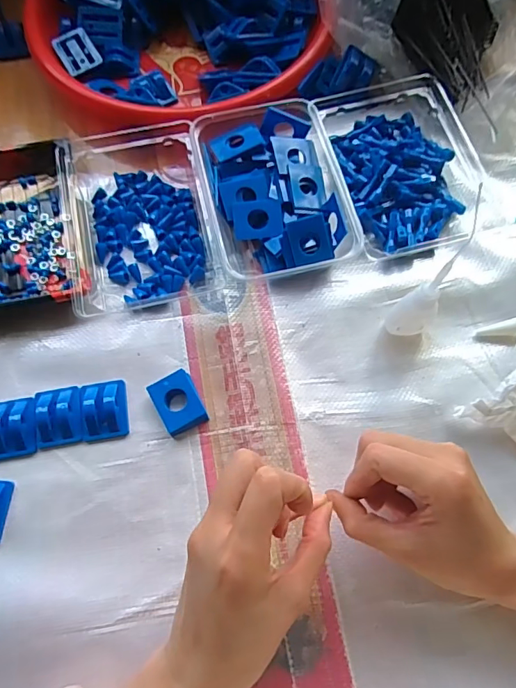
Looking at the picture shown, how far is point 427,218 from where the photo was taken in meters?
0.415

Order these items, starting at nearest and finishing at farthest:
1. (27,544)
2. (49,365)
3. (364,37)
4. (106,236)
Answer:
1. (27,544)
2. (49,365)
3. (106,236)
4. (364,37)

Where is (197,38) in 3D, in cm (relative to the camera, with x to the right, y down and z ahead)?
(-6.2, -31.5, 51.4)

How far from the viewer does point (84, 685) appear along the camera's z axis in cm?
28.4

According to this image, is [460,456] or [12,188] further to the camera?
[12,188]

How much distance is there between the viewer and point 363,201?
1.371 ft

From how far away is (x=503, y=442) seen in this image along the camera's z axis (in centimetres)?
34.8

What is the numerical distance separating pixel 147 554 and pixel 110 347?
162mm

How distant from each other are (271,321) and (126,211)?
16.5cm

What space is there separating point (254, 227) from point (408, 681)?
0.349 metres

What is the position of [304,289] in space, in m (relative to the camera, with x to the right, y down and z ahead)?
(0.040, -0.046, 0.405)

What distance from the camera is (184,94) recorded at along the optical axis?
490mm

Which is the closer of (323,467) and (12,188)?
(323,467)

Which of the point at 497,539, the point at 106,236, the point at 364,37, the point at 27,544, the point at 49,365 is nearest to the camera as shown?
the point at 497,539

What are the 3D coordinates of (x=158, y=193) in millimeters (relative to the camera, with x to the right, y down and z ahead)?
(-90, -135, 437)

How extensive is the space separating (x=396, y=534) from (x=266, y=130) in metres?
0.349

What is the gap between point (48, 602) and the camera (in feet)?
1.025

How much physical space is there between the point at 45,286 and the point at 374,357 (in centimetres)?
27.9

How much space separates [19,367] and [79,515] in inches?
5.08

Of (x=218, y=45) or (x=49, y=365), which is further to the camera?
(x=218, y=45)

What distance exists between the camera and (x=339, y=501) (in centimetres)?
29.0

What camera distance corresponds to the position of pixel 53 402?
35.8cm

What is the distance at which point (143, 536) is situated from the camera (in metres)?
0.329
